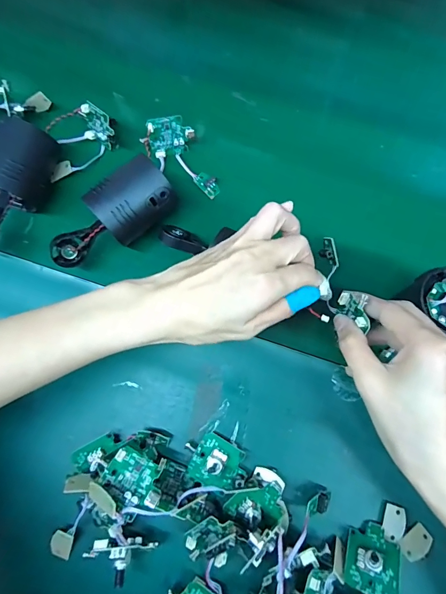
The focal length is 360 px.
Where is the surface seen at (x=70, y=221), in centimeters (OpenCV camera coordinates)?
(-15.3, -7.8, 37.3)

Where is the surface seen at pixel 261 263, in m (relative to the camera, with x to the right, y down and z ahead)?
(0.026, -0.022, 0.235)

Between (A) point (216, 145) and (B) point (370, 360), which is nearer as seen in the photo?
(B) point (370, 360)

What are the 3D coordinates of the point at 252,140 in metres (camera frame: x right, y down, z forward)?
(0.068, -0.357, 0.806)

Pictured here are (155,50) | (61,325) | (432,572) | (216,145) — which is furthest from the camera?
(216,145)

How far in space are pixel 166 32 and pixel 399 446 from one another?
0.729 meters

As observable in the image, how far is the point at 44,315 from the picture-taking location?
9.28 inches

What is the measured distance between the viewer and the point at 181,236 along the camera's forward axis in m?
0.313

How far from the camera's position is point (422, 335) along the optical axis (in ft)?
0.716

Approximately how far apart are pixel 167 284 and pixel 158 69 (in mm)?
654

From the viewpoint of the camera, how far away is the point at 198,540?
27.3 centimetres

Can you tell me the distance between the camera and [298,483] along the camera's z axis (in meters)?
0.293

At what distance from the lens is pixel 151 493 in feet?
0.835

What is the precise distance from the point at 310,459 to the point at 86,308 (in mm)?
209

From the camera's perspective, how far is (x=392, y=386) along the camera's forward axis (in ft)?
0.722

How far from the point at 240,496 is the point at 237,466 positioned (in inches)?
0.81

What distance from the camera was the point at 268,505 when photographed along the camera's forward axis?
0.278 meters

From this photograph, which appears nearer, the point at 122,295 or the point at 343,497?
the point at 122,295

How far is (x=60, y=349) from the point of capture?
0.727ft

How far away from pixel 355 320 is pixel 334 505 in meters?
0.152

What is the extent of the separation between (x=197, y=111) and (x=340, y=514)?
75.4 cm

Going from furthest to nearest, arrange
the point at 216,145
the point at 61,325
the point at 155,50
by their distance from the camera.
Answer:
the point at 216,145
the point at 155,50
the point at 61,325

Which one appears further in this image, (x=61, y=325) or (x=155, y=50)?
(x=155, y=50)
